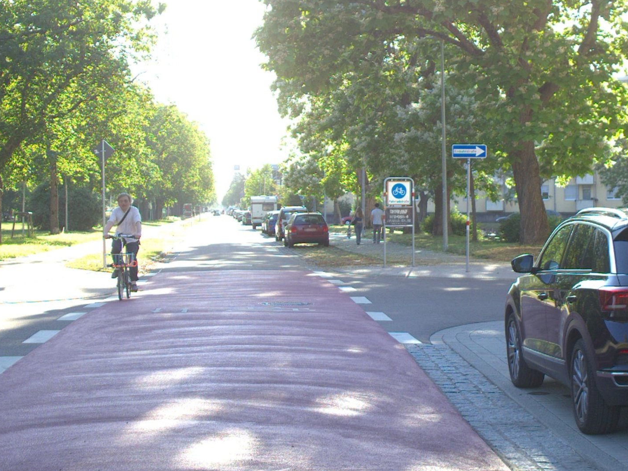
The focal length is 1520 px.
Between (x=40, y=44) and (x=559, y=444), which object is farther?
(x=40, y=44)

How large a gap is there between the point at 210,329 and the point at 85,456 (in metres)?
8.62

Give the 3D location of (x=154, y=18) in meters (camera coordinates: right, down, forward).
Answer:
(-5.04, -6.81, 47.84)

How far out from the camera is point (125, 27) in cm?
4621

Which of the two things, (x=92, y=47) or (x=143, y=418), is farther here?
(x=92, y=47)

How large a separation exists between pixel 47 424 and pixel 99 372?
9.49ft

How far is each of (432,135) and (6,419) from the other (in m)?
44.0

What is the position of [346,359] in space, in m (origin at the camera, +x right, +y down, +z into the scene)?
(0.33, 1.25, 15.35)

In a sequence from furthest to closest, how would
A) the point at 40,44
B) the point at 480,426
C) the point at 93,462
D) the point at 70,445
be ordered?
the point at 40,44
the point at 480,426
the point at 70,445
the point at 93,462

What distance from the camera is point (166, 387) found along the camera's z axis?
13.2 meters

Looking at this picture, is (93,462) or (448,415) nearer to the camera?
(93,462)

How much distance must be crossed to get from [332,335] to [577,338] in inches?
293

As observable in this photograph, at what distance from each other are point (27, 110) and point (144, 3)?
769 centimetres

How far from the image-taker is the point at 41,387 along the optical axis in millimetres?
13387

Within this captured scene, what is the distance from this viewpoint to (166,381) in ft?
44.1

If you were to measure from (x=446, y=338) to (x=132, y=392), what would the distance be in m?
6.11

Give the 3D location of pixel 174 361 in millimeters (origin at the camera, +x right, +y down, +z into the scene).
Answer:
(-1387, 1242, 15073)

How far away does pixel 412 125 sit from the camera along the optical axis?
59960 millimetres

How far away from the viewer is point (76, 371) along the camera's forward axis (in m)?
14.4

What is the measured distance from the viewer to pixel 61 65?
144 feet

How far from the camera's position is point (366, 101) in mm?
59081

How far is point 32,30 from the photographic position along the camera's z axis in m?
42.7

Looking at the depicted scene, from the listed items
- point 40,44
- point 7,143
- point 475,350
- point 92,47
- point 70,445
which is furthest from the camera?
point 7,143
